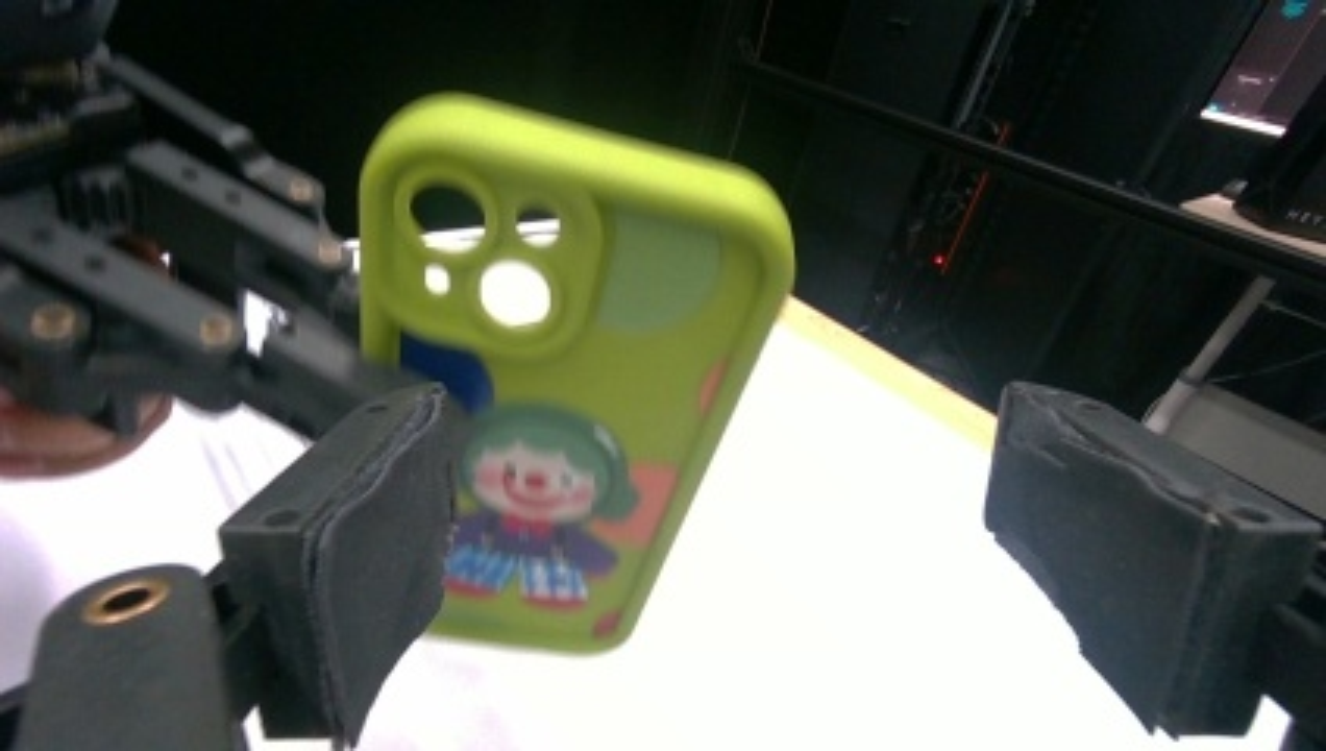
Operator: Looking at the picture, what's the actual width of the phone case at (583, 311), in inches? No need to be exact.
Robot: 3 inches
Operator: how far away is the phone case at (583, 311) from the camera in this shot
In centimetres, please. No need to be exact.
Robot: 13 centimetres
